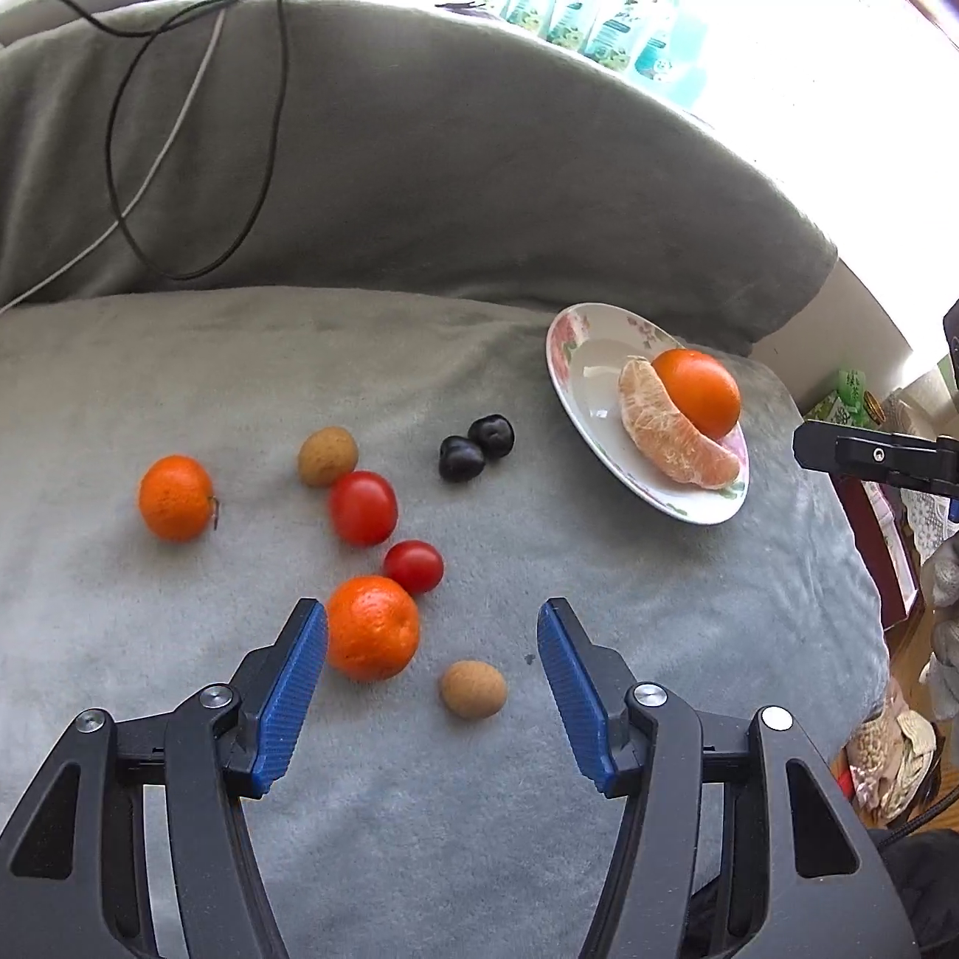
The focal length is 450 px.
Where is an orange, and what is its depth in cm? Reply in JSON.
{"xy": [369, 611], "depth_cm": 15.8}
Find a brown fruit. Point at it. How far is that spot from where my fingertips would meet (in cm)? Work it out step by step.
Where the fingertips would meet: pixel (431, 607), depth ≈ 13.1 cm
Brown fruit: pixel (329, 454), depth ≈ 19.7 cm
Forward = object depth - fingertip depth = 19.7 - 13.1 = 6.6 cm
Right of the fingertips ≈ -4.6 cm
Down from the fingertips ≈ -5.0 cm
Distance = sqrt(forward^2 + right^2 + down^2) = sqrt(6.6^2 + (-4.6)^2 + (-5.0)^2) = 9.5 cm
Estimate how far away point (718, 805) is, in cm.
18.7
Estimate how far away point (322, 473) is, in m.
0.20
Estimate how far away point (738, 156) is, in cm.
22.4
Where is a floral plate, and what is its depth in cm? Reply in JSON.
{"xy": [591, 341], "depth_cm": 30.1}
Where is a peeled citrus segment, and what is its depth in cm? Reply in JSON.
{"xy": [661, 431], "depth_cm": 25.9}
